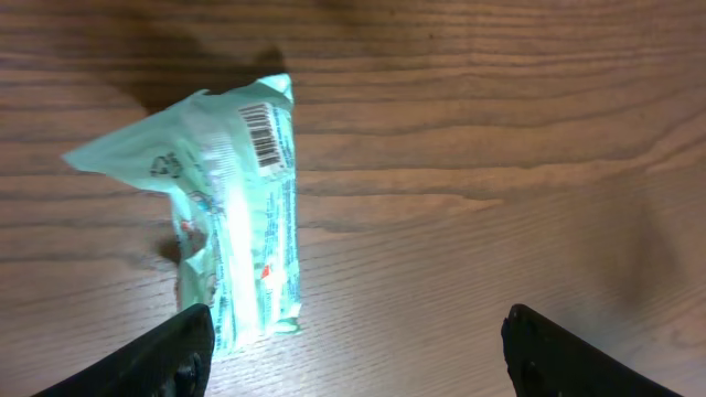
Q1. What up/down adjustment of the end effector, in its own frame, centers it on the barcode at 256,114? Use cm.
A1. 4.2cm up.

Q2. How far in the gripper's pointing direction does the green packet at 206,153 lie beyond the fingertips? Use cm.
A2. 4.1cm.

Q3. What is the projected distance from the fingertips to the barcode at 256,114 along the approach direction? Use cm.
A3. 6.1cm.

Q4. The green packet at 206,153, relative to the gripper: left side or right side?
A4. Left.

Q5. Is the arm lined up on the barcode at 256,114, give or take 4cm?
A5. Nope.

